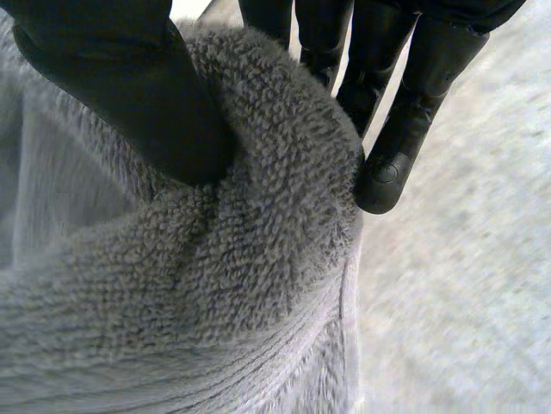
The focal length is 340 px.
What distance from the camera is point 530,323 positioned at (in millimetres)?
525

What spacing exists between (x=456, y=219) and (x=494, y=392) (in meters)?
0.279

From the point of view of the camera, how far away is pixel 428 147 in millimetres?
615

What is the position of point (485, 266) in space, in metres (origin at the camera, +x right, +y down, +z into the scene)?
(0.355, 0.103, 0.558)

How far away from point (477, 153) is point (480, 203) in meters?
0.087

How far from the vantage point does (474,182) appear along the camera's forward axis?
0.578 meters

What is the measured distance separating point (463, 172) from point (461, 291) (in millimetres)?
205

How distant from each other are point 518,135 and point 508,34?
18.2 centimetres

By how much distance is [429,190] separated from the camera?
1.994 ft

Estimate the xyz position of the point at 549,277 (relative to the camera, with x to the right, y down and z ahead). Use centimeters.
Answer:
(43.0, 11.3, 52.1)

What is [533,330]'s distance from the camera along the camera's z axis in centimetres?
52.3

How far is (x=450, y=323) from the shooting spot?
570 millimetres

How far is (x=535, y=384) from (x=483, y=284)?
15.8 centimetres

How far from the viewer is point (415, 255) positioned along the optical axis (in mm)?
605

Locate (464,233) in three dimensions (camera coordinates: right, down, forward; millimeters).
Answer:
(329, 50, 577)

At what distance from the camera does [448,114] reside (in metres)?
0.607

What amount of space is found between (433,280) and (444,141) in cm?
24.7

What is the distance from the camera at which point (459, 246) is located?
578 mm
